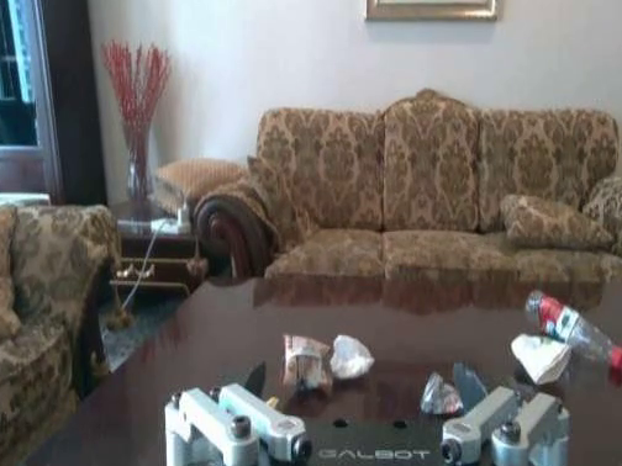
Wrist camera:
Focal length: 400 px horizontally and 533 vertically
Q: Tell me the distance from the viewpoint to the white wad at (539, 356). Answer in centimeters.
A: 76.2cm.
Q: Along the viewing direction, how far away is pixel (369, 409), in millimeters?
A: 711mm.
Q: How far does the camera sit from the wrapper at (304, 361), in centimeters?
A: 76.2cm.
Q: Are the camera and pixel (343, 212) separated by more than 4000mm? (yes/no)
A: No.
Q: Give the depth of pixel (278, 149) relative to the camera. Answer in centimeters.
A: 230.1cm.
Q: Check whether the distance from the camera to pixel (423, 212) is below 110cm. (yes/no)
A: No.
